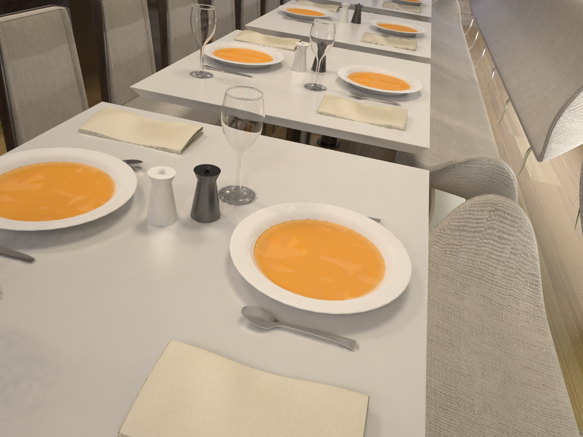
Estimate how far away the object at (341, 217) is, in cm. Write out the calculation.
Edges: (230, 238), (410, 278)
Real size ≈ 32.8 cm
Size in the image = √((410 - 230)² + (278 - 238)²) = 184 px
Focal length ≈ 500 px
Depth = focal length · real size / size in the image = 500 · 32.8 / 184 = 89.1 cm
